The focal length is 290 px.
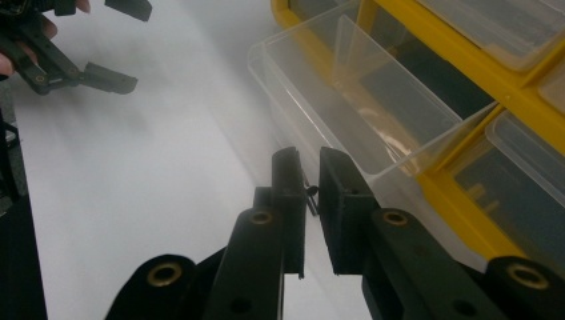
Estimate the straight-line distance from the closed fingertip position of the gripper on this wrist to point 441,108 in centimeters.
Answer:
11.3

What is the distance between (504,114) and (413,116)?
58 millimetres

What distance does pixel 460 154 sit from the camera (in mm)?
203

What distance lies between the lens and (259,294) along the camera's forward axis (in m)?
0.051

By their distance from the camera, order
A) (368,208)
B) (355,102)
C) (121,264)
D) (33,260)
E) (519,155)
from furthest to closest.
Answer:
(33,260) > (355,102) > (121,264) > (519,155) > (368,208)

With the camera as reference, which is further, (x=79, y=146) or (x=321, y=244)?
(x=79, y=146)

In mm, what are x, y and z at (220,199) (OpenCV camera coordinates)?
(-52, 33, 249)

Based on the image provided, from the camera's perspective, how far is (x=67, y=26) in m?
0.356

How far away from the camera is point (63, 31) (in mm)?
352

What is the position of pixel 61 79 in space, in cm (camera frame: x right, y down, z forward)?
(-17.0, -6.3, 22.3)

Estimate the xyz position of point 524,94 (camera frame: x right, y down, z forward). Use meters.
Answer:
(0.121, -0.033, 0.143)

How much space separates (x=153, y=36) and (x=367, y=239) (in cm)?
36.4

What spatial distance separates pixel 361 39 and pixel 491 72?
0.276 feet

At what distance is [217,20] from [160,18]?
0.074 meters

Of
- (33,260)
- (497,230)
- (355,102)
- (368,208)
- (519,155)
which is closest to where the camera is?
(368,208)

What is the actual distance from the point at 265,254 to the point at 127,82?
23.8 centimetres

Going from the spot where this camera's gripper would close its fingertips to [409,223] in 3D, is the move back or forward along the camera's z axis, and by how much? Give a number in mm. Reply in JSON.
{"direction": "back", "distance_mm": 42}

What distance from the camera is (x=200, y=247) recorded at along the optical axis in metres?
0.231

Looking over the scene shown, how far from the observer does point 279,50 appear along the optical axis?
21.2cm

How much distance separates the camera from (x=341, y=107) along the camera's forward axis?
0.292m

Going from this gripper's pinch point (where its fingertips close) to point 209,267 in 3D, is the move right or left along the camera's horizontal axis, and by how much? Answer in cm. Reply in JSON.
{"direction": "left", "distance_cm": 2.6}

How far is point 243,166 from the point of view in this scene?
26.4 centimetres

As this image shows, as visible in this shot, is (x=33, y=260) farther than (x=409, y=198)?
Yes

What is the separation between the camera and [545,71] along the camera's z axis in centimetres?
13.4

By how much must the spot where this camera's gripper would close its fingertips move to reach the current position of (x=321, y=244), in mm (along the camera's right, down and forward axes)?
(23, 58, 116)

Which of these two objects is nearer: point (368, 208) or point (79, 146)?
point (368, 208)

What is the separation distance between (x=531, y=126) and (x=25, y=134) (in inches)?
15.89
